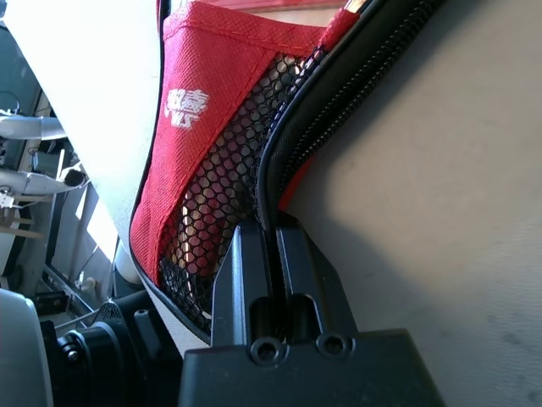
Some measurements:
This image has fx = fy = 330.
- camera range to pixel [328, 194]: 0.137 meters
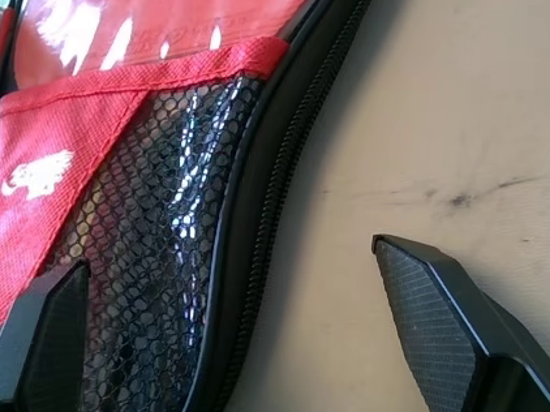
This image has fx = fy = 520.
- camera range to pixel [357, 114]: 0.154 meters
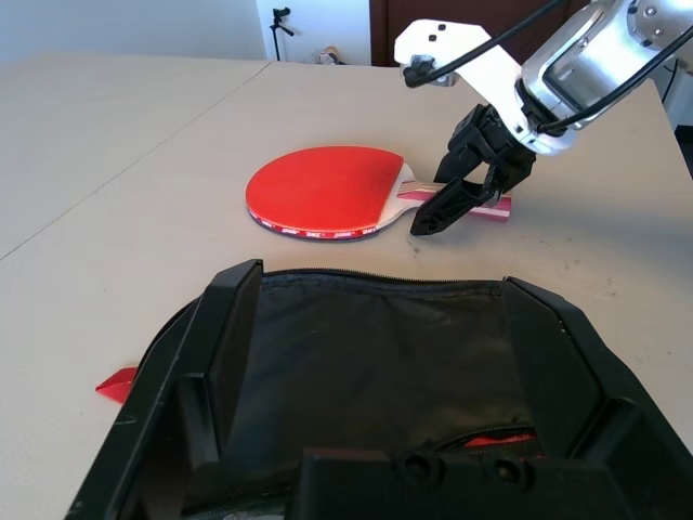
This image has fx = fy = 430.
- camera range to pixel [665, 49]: 0.235 meters
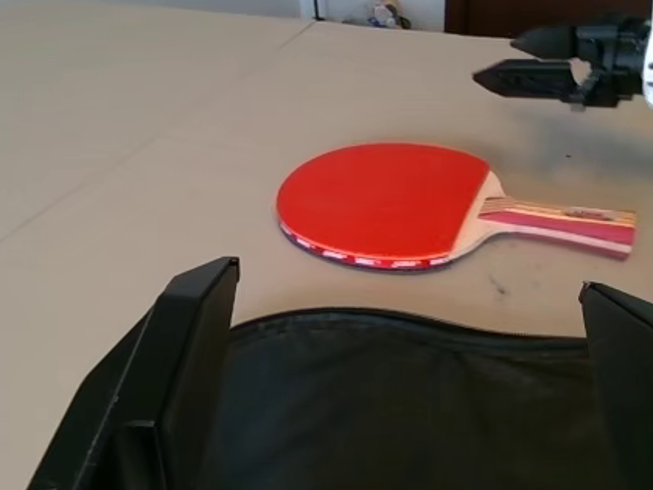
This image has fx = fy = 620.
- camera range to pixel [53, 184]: 0.521 meters
